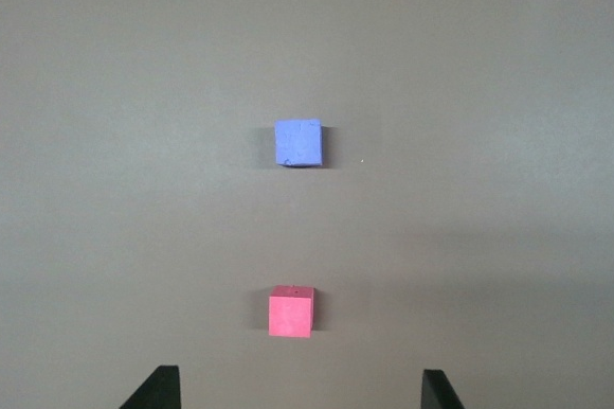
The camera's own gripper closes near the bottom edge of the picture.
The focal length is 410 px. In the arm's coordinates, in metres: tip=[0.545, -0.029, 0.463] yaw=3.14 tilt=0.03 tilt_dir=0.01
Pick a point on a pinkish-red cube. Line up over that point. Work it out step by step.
Pinkish-red cube: pixel (292, 302)
Where the gripper would land: (329, 251)
Error right in the image ≈ -0.053 m
Error up in the image ≈ -0.066 m
Image right, in the arm's axes = (cos(yaw), sin(yaw)) = (cos(3.14), sin(3.14)) = (-1.000, 0.002)
Image up, in the arm's axes = (-sin(yaw), cos(yaw)) = (-0.002, -1.000)
Move = error right × image right + error up × image up = -0.053 × (-1.000, 0.002) + (-0.066) × (-0.002, -1.000) = (0.053, 0.066) m
Target = tip + move = (0.545, -0.029) + (0.053, 0.066) = (0.598, 0.037) m
Distance to move = √(0.053² + 0.066²) = 0.085 m
Lined up before the move (within 0.02 m)? 0.085 ≥ 0.02, so no
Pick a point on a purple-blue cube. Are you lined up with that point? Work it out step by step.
Purple-blue cube: pixel (299, 137)
Where the gripper would land: (329, 251)
Error right in the image ≈ -0.036 m
Error up in the image ≈ 0.163 m
Image right, in the arm's axes = (cos(yaw), sin(yaw)) = (cos(3.14), sin(3.14)) = (-1.000, 0.002)
Image up, in the arm's axes = (-sin(yaw), cos(yaw)) = (-0.002, -1.000)
Move = error right × image right + error up × image up = -0.036 × (-1.000, 0.002) + 0.163 × (-0.002, -1.000) = (0.036, -0.163) m
Target = tip + move = (0.545, -0.029) + (0.036, -0.163) = (0.581, -0.192) m
Distance to move = √(0.036² + (-0.163)²) = 0.167 m
Lined up (within 0.02 m)? 0.167 ≥ 0.02, so no
